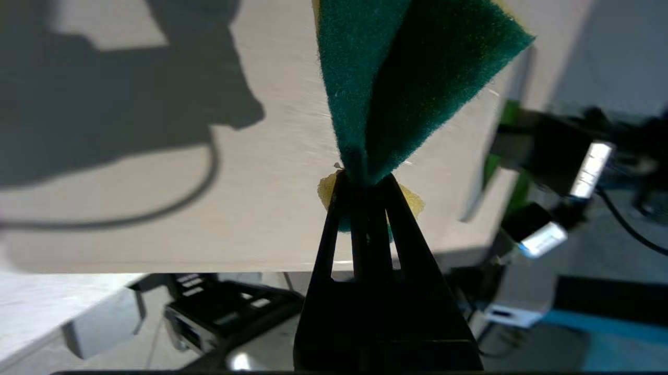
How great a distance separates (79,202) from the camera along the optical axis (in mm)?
295

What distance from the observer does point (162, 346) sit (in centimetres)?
128.2

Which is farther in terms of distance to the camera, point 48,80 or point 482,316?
point 482,316

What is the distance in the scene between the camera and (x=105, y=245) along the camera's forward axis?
0.318 metres

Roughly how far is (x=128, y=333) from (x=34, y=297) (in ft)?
2.500

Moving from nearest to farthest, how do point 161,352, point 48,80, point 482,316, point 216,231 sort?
point 48,80, point 216,231, point 482,316, point 161,352

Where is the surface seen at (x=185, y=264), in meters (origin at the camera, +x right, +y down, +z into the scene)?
(-0.163, 0.079, 0.368)

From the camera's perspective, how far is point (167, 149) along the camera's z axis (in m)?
0.322

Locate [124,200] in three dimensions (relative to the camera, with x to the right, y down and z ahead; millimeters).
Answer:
(-197, 7, 318)

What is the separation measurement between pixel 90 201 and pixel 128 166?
4.4 centimetres

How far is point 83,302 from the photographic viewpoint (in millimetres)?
320

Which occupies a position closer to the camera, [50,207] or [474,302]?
[50,207]

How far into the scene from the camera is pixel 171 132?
0.316 metres

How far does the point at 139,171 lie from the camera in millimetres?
319

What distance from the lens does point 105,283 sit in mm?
328

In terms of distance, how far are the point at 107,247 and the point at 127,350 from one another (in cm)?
115.2

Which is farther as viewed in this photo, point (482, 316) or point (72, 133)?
point (482, 316)

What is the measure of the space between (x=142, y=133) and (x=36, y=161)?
3.17 inches

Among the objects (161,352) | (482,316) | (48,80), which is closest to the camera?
(48,80)

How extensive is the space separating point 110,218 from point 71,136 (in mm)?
80

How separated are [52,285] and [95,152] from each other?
125 mm

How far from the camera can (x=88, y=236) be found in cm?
30.7

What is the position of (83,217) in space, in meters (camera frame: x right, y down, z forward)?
(-0.224, 0.023, 0.300)
